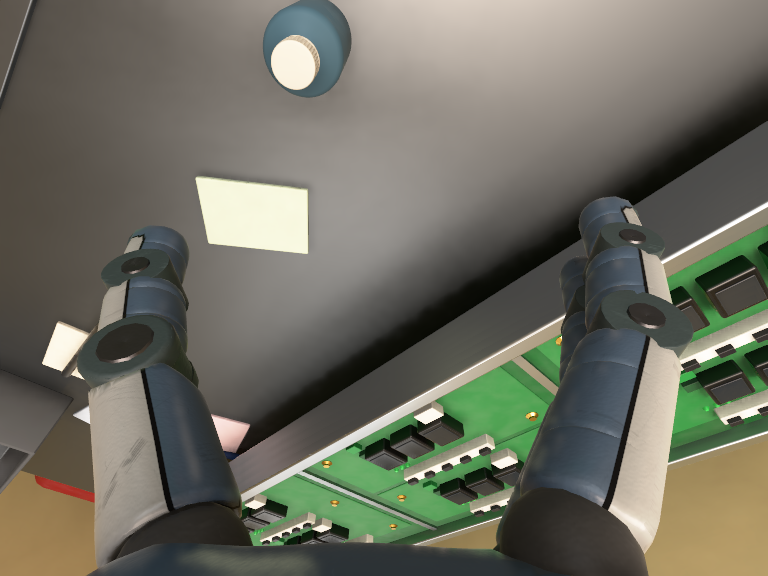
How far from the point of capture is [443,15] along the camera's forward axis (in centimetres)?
38.6

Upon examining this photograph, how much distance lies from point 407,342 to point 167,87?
49.1cm

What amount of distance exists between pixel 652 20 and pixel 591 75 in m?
0.065

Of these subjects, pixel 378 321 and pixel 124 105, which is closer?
pixel 124 105

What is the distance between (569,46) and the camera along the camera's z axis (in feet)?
1.316

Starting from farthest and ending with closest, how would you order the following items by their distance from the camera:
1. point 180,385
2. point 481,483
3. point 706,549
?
point 706,549 > point 481,483 > point 180,385

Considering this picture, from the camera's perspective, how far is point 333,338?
2.253ft

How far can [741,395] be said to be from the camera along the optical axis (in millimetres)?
484

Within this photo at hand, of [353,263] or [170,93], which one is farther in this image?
[353,263]

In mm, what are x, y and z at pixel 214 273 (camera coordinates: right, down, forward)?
(-256, -22, 599)

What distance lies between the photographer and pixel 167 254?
4.00 inches

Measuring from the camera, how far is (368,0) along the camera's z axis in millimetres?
380

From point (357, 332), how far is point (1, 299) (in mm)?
577

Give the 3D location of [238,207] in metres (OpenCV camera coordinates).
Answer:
(-0.190, -0.105, 0.517)

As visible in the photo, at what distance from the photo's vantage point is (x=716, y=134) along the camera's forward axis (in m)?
0.454

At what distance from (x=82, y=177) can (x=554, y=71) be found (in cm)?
57.4

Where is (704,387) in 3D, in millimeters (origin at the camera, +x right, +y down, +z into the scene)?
(387, 120, 479)

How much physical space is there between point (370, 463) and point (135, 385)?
650mm

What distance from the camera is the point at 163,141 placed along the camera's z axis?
0.471 meters

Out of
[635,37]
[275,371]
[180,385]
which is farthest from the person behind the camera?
[275,371]

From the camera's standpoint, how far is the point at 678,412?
547 millimetres

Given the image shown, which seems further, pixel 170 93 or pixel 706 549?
pixel 706 549

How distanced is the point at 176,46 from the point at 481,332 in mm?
456
